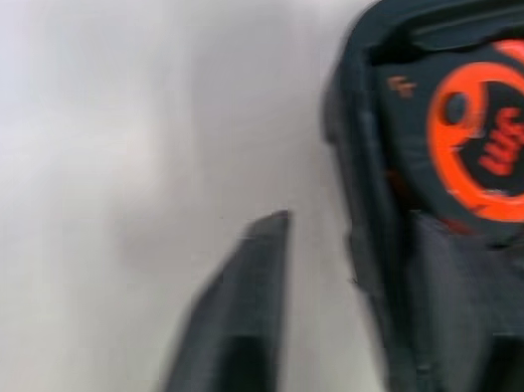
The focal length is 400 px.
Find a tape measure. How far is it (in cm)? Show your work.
Position in the image: (479, 122)
Edge pixels: (463, 53), (503, 242)
Span in the image = sqrt((503 - 463)^2 + (242 - 53)^2) = 193 px
True span: about 5.2 cm
Depth = focal length * true span / span in the image = 400 * 5.2 / 193 = 10.8 cm
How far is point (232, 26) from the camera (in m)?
0.131
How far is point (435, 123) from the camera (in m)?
0.102
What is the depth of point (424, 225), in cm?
9.9
